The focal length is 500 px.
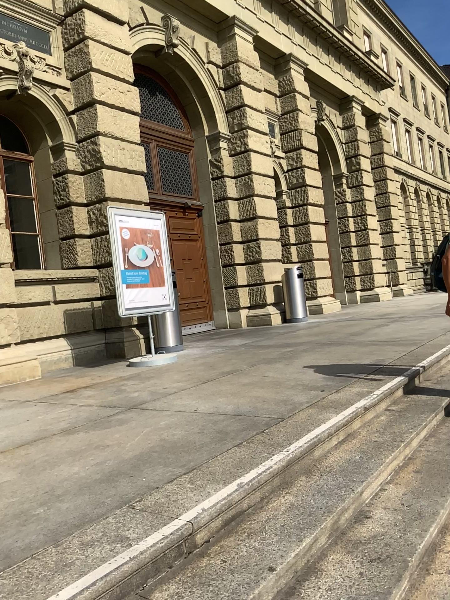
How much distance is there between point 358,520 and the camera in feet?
7.52

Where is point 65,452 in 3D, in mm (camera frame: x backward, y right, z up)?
(-2906, -918, -922)

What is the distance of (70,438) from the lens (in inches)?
126

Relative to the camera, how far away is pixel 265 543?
190 cm

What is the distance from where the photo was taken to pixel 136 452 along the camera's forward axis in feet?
8.95

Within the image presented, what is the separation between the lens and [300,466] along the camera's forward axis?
2656 millimetres

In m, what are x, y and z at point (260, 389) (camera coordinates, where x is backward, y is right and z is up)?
(-3.94, 0.28, -0.75)

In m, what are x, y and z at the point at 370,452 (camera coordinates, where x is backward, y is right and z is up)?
(-2.79, 0.81, -0.88)

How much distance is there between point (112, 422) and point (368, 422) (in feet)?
5.67

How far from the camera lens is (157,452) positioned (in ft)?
8.81

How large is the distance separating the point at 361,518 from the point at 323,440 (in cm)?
66

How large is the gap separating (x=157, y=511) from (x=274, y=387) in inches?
83.8

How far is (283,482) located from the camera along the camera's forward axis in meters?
2.47

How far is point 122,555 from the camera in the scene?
5.34 ft

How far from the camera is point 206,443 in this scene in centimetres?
277
